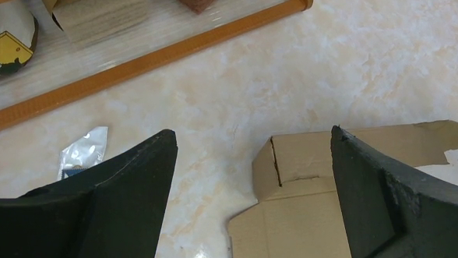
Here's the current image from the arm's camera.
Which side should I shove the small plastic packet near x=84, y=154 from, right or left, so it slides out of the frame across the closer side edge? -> right
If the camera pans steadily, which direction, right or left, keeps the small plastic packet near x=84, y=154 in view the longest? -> left
